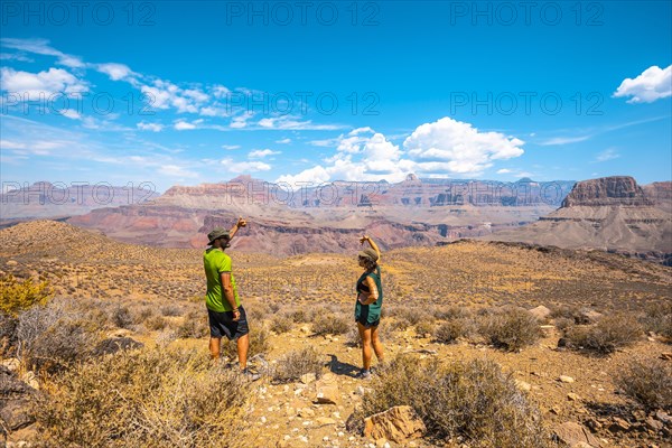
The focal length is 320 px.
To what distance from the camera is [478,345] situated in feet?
23.2

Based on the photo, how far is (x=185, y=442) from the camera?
7.23 feet

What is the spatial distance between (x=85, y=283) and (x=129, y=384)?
24.6 metres

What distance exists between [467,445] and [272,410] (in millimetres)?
2173

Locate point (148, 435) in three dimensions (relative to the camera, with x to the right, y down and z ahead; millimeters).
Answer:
(-1275, 1434, 2180)

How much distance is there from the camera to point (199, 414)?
2.47 m

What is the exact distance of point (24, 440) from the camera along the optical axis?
7.98 ft

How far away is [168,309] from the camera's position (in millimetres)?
11773

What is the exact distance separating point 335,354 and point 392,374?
3.03 m

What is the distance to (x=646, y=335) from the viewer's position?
297 inches

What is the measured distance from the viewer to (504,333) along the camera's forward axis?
682cm

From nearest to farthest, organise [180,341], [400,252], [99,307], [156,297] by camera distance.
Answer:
[180,341] < [99,307] < [156,297] < [400,252]

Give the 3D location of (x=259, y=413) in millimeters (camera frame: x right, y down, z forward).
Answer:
(-885, 2189, 3699)

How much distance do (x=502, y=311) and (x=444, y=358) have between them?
601cm

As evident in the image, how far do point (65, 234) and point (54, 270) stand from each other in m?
27.7

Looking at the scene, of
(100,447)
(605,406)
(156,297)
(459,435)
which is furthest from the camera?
(156,297)

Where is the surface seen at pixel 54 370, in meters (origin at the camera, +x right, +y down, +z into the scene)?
(-3.54, 1.84, 4.03)

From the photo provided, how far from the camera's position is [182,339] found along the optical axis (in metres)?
7.44

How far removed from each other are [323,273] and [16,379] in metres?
32.4

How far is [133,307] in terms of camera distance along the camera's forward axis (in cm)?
1240

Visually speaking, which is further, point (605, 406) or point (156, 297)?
point (156, 297)

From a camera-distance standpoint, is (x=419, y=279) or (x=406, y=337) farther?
(x=419, y=279)

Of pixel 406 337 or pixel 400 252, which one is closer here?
pixel 406 337
